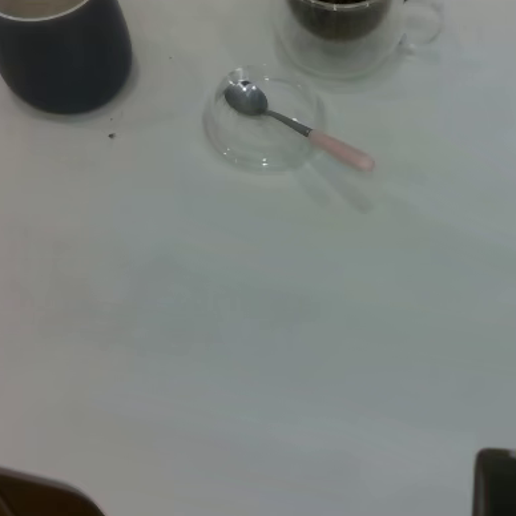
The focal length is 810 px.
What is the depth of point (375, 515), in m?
0.45
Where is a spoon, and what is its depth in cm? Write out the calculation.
Position in the image: (242, 95)
Edges: (227, 86), (363, 171)
Size in the image = sqrt((363 - 227)**2 + (171 - 86)**2) = 160 px
Actual size ~ 11.6 cm
Distance from the camera = focal length * actual size / size in the image = 810 * 11.6 / 160 = 58.7 cm
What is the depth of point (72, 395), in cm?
47.1
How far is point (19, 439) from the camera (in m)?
0.46
